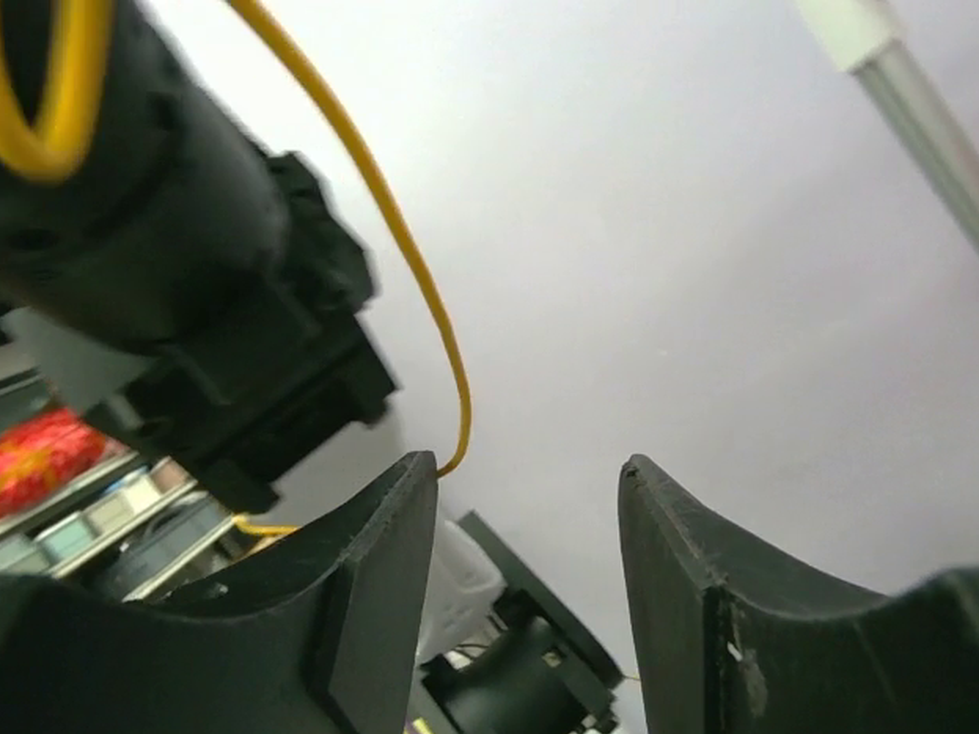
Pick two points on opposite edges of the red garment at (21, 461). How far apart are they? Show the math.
Actual size ≈ 36.8 cm
Endpoints: (3, 435), (47, 496)
Size in pixels = √((47 − 3)² + (496 − 435)²) = 75 px
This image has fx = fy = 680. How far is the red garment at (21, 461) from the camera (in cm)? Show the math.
Distance = focal length × actual size ÷ size in pixels = 680 × 36.8 ÷ 75 = 333.7 cm
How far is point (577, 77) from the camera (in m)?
0.47
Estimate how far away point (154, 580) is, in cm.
341.5
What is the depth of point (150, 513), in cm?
352.8
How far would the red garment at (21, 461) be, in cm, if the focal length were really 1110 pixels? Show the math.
Distance = focal length × actual size ÷ size in pixels = 1110 × 36.8 ÷ 75 = 544.6 cm
